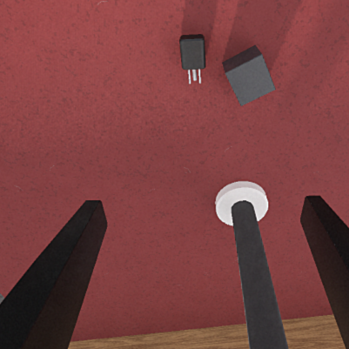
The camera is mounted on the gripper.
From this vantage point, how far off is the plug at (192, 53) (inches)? 13.3 in
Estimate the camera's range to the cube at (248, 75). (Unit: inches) 13.0 in
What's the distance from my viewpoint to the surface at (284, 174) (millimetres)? 466 mm
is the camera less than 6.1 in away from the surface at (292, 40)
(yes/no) no
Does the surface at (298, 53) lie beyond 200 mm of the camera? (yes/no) yes
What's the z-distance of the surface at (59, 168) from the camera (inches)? 19.0 in
